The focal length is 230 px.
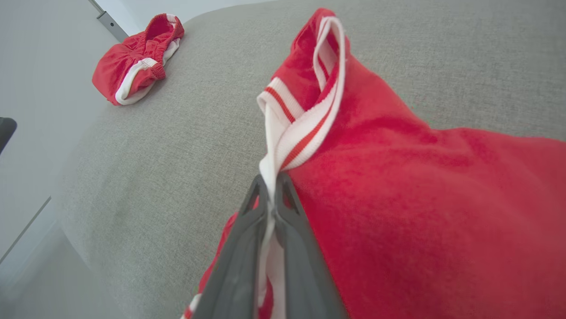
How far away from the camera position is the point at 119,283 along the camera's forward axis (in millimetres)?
203

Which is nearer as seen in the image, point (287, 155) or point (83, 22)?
point (287, 155)

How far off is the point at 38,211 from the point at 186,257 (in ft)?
3.535

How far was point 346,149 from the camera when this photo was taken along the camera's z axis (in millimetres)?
148

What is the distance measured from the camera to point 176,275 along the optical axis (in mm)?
177

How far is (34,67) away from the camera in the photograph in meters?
0.713

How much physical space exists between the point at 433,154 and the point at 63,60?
44.55 inches

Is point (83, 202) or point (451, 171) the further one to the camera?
point (83, 202)

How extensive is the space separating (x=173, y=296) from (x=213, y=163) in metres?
0.117

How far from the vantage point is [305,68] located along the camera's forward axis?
12.8 centimetres

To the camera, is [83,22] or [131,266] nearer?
[131,266]

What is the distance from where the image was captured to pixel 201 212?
0.192m

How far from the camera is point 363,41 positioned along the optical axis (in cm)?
22.4

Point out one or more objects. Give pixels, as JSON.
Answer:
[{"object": "garment", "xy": [423, 212]}]

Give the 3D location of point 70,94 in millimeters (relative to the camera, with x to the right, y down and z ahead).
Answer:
(-789, -243, 810)

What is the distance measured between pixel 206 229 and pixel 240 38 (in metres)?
0.269

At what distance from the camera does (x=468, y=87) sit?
15.9 cm

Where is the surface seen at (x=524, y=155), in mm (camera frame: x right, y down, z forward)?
(131, -3, 119)
